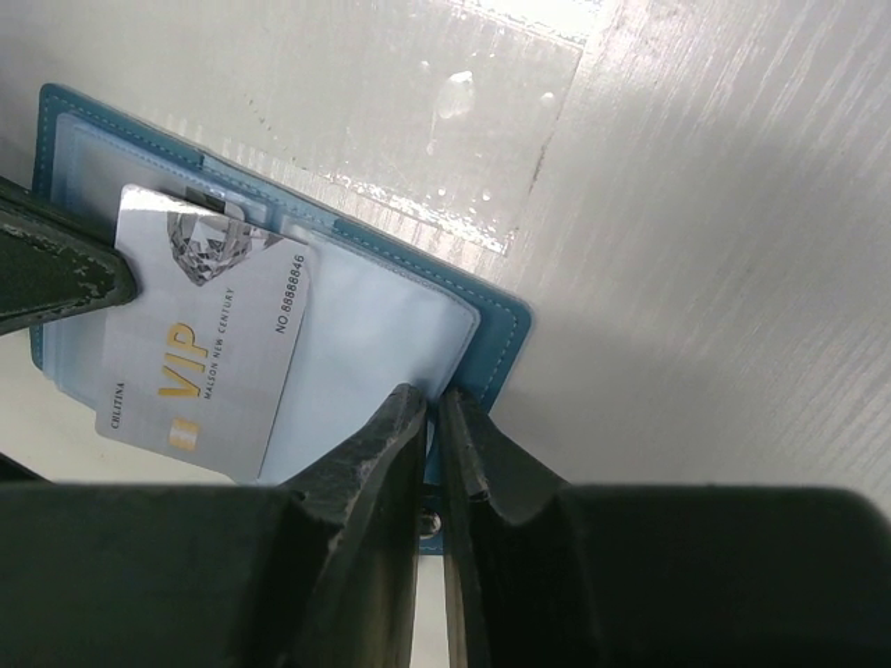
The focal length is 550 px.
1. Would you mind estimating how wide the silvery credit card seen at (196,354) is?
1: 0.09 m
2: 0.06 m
2
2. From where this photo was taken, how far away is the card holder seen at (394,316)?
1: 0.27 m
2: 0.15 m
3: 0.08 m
2
